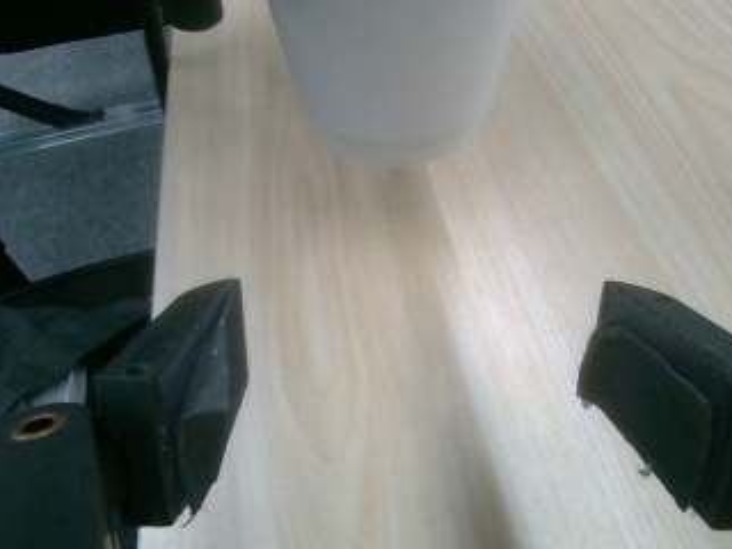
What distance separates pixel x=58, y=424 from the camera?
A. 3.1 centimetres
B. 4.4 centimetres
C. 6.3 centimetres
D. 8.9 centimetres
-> C
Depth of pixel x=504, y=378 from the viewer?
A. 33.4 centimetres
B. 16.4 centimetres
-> B
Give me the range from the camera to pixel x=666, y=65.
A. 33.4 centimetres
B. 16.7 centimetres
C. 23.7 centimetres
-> C
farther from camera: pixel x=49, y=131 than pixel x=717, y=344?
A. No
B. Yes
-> B
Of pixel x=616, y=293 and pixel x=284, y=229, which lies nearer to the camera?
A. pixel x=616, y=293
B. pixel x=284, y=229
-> A
